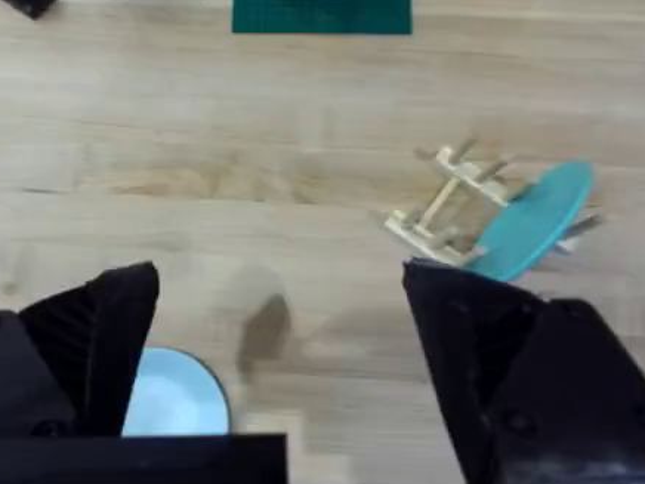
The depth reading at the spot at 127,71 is 18.3 inches.
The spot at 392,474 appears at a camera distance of 16.0 inches.
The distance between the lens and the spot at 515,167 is 18.1 inches.
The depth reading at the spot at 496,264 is 14.6 inches.
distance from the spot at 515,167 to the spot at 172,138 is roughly 11.4 inches
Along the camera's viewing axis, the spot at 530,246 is 13.5 inches out.
